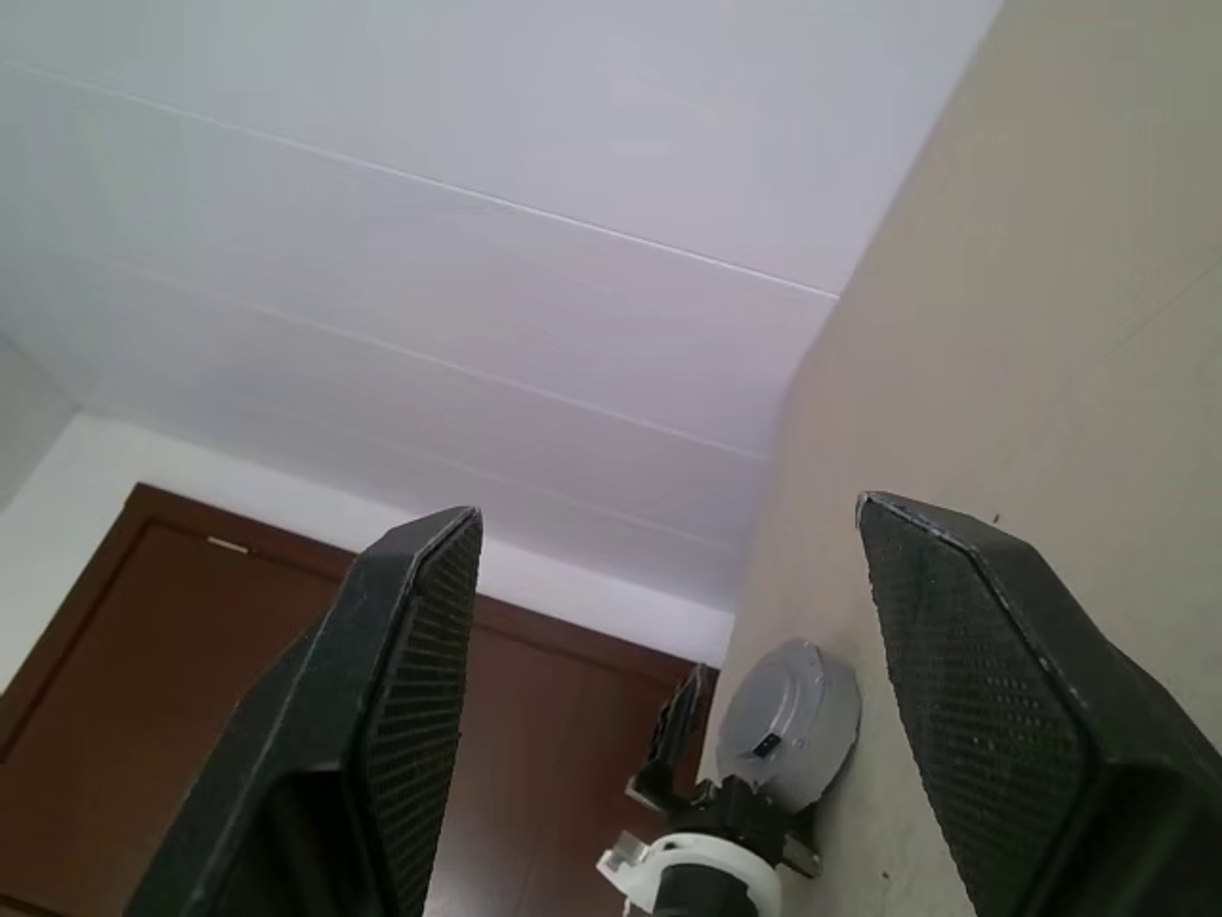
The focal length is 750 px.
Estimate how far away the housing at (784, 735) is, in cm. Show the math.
Actual size: about 7.7 cm
Opposite edges: (757, 786), (829, 654)
Apparent size = sqrt((829 - 757)^2 + (786 - 654)^2) = 150 px
Depth = focal length * actual size / apparent size = 750 * 7.7 / 150 = 38.5 cm
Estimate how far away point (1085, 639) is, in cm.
6.5
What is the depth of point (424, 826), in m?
0.073
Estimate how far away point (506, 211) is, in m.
0.829
